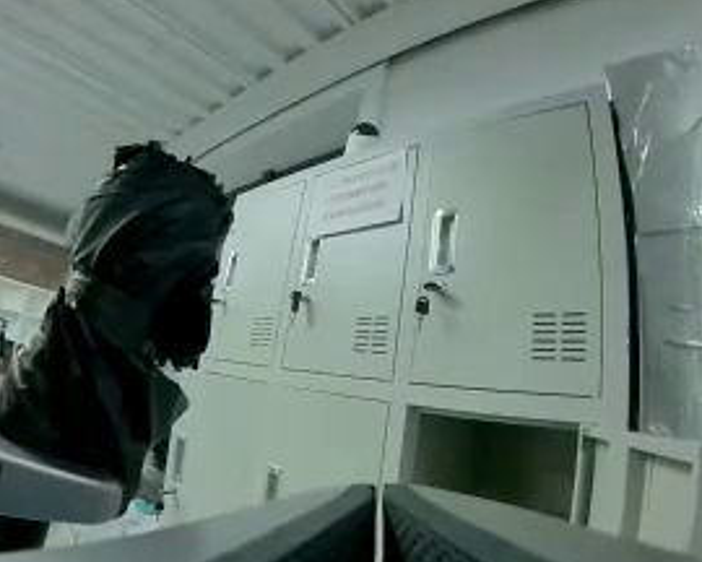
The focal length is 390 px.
<question>Estimate depth: the surface at [404, 217]. I need it in cm. No need to be exact. Spell it out.</question>
<answer>Sixty-six centimetres.</answer>
<question>how far apart the surface at [404, 217] and the surface at [620, 245]
I need it in cm. No need to be exact. Spell it out.</question>
<answer>Thirty-four centimetres.</answer>
<question>What's the distance between the surface at [53, 3] and the surface at [115, 24]? I need it in cm. No need to be exact. Spell it out.</question>
<answer>Thirty-six centimetres.</answer>
<question>From the camera, how far is the surface at [497, 264]? I need it in cm. No need to be exact. Spell it out.</question>
<answer>Fifty-two centimetres.</answer>
<question>Distance of the surface at [261, 40] from the lens? I need it in cm. No need to be exact. Spell it out.</question>
<answer>One hundred seventy-nine centimetres.</answer>
<question>Is the surface at [154, 97] nearer to the camera than the surface at [620, 245], or the other way round?</question>
<answer>The surface at [620, 245].</answer>
<question>Given 300 centimetres, is the surface at [115, 24] nearer the camera than that? (Y/N)</question>
<answer>Y.</answer>
<question>the depth at the surface at [53, 3]? I need it in cm. No need to be exact. Spell it out.</question>
<answer>One hundred fifty-two centimetres.</answer>
